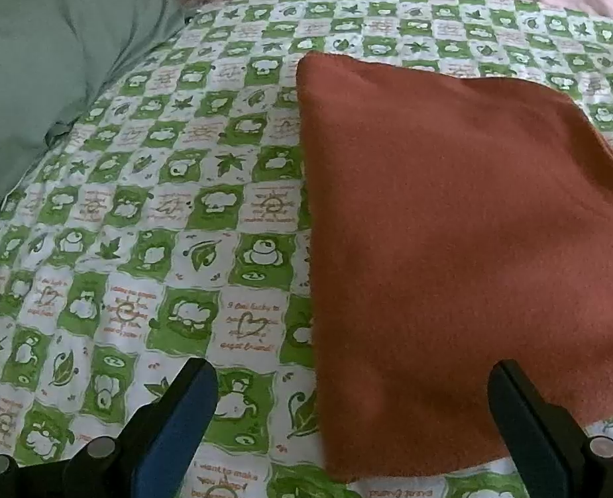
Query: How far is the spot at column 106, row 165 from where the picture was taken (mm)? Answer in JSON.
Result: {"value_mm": 343}
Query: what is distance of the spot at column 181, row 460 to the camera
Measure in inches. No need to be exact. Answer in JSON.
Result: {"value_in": 3}
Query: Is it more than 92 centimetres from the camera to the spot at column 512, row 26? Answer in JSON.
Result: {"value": false}
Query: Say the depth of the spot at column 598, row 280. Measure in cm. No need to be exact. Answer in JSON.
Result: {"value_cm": 18}
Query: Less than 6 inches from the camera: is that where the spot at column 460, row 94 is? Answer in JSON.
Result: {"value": false}
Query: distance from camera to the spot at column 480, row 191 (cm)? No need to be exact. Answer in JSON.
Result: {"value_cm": 22}
